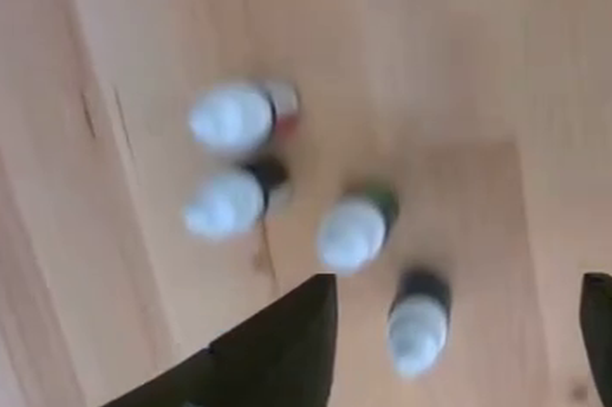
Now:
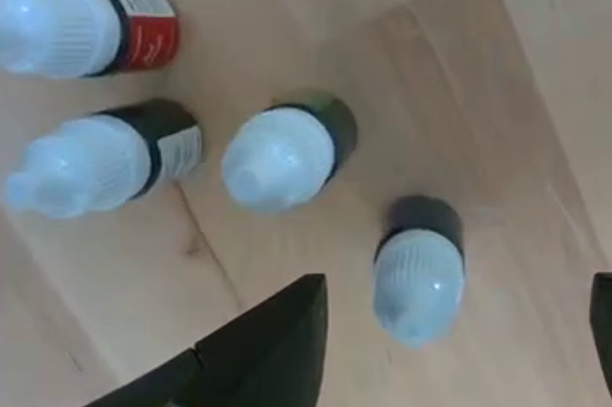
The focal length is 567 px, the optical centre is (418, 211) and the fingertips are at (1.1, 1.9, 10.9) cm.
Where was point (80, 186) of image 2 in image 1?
[226, 221]
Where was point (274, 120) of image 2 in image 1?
[358, 214]
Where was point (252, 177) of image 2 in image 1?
[337, 249]
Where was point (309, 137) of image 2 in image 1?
[375, 229]
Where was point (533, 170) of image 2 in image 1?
[509, 273]
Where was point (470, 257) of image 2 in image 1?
[453, 322]
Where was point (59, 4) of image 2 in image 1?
[249, 113]
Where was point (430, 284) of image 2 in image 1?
[424, 336]
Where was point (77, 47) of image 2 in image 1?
[249, 138]
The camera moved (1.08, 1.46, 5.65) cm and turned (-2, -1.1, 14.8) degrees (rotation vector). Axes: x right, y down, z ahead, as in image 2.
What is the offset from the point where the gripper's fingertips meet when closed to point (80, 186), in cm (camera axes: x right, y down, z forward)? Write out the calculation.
In image 1: (226, 221)
Lens distortion: small
Corrected for the turn = (226, 221) rotated by (2, 1.1, -14.8) degrees = (245, 248)
Parallax in x = 245 - 80 = 165 px
Pixels from centre = 245 - 418 = -173 px
Depth = (focal length × move right - pixels from centre × move ahead) / parallax = (567 × 1.08 - (-173) × 5.65) / 165 = (612.36 - (-977.45)) / 165 = 1589.81 / 165 = 9.6 cm
Right of the camera = (x - centre x) × depth / focal length = (80 - 418) × 9.6 / 567 = -5.7 cm
Down from the camera = (y - centre y) × depth / focal length = (186 - 211) × 9.6 / 567 = -0.4 cm
From the fingertips = (right, down, depth) - fingertips = (-5.7, -0.4, 9.6) - (1.1, 1.9, 10.9) = (-6.8, -2.3, -1.3) cm
Would closing now pinch that exact spot? no
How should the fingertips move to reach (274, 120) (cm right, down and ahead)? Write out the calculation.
In image 1: (358, 214)
Lens distortion: small
Corrected for the turn = (358, 214) rotated by (2, 1.1, -14.8) degrees = (369, 208)
Parallax in x = 369 - 274 = 95 px
Pixels from centre = 369 - 418 = -49 px
Depth = (focal length × move right - pixels from centre × move ahead) / parallax = (567 × 1.08 - (-49) × 5.65) / 95 = (612.36 - (-276.85)) / 95 = 889.21 / 95 = 9.4 cm
Right of the camera = (x - centre x) × depth / focal length = (274 - 418) × 9.4 / 567 = -2.4 cm
Down from the camera = (y - centre y) × depth / focal length = (120 - 211) × 9.4 / 567 = -1.5 cm
From the fingertips = (right, down, depth) - fingertips = (-2.4, -1.5, 9.4) - (1.1, 1.9, 10.9) = (-3.5, -3.4, -1.5) cm
Would closing now pinch that exact spot? no
